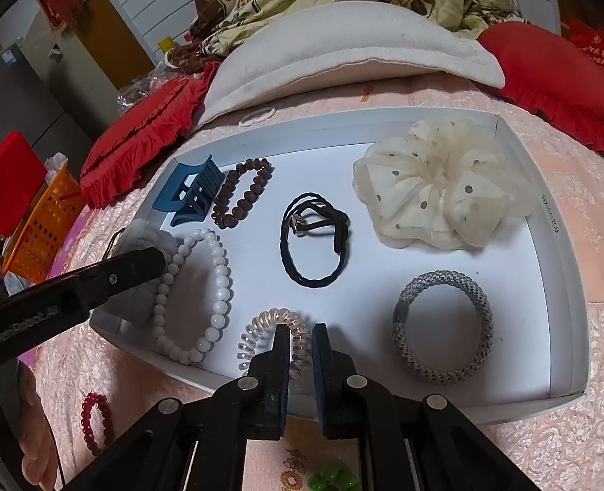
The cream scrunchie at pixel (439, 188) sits 123 mm from the camera.
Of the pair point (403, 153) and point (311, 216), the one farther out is point (311, 216).
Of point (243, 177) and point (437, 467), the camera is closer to point (437, 467).
